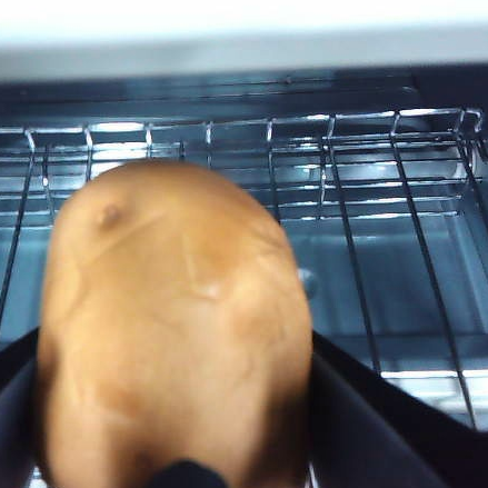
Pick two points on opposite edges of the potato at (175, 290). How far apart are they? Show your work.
Actual size ≈ 5.5 cm
Edges: (175, 161), (175, 461)
Size in the image = 461 − 161 = 300 px
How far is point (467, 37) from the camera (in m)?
0.074
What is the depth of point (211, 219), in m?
0.090
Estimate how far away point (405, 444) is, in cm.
7.8
